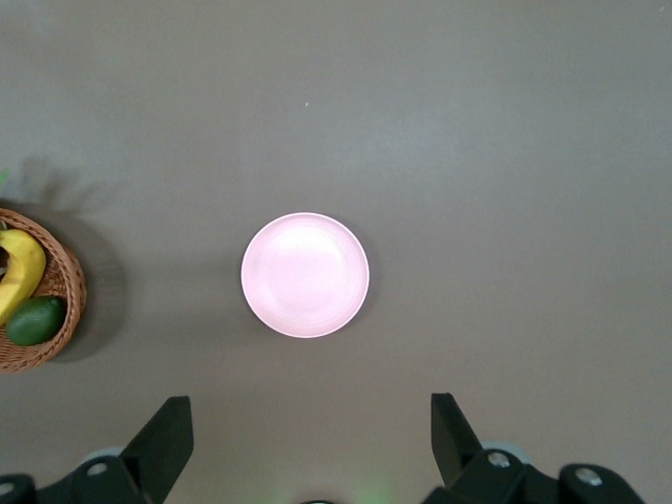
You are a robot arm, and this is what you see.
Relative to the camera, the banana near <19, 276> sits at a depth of 0.589 metres.
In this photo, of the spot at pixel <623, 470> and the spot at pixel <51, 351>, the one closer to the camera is the spot at pixel <51, 351>.
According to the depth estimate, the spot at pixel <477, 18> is 0.597 metres from the camera.
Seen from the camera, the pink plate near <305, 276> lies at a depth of 0.643 metres.
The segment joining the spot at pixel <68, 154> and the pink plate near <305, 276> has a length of 0.408 metres.
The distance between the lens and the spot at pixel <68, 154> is 0.618 metres.
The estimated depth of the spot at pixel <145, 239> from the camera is 0.638 metres.
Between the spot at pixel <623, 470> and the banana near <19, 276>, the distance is 1.032 metres.
